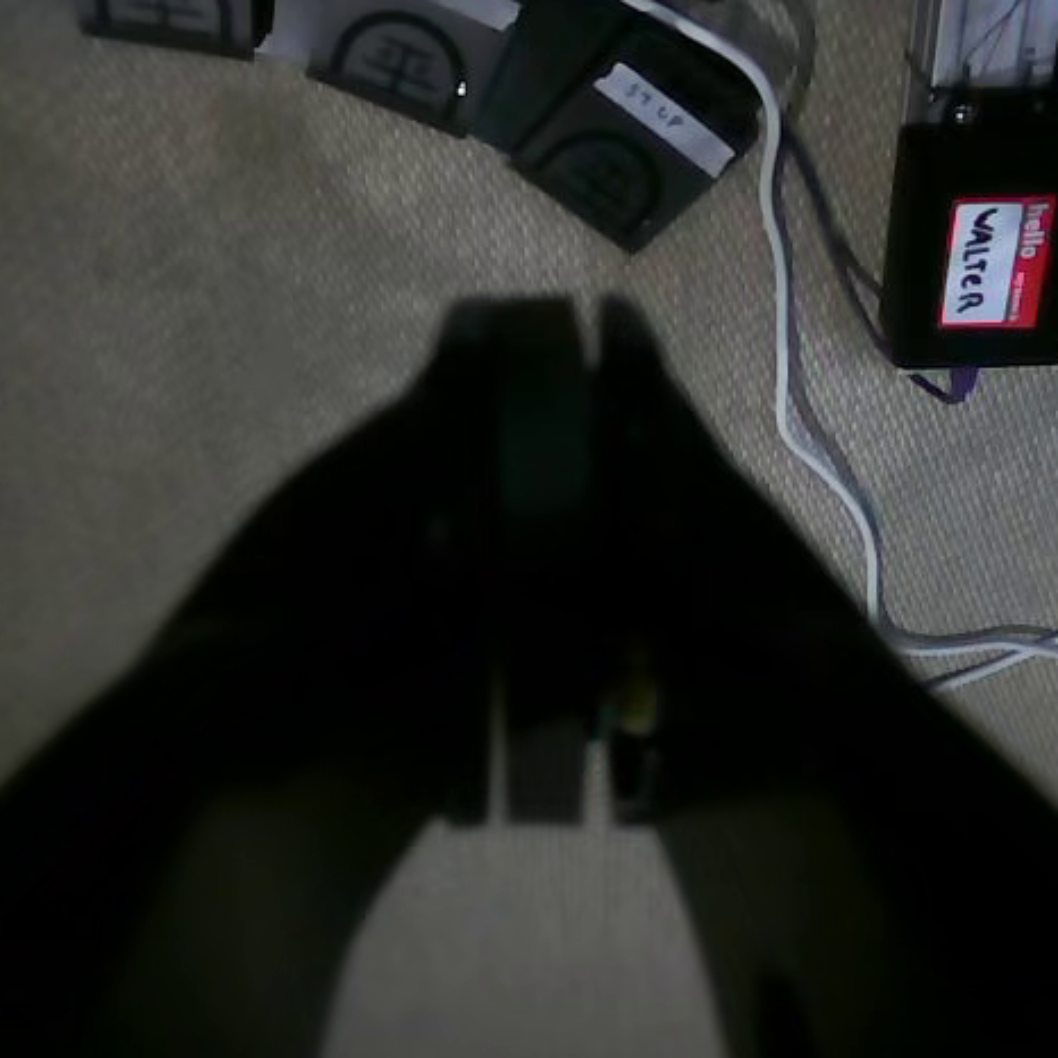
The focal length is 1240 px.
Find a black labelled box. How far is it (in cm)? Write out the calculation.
Pixel: (993, 257)
Opposite edges: (983, 364), (1011, 107)
Size in the image = √((1011 − 983)² + (364 − 107)²) = 259 px
True size ≈ 14.5 cm
Depth = focal length × true size / size in the image = 1240 × 14.5 / 259 = 69.4 cm
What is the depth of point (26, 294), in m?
0.790
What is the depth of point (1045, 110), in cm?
63.2
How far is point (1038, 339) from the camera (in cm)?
69.6
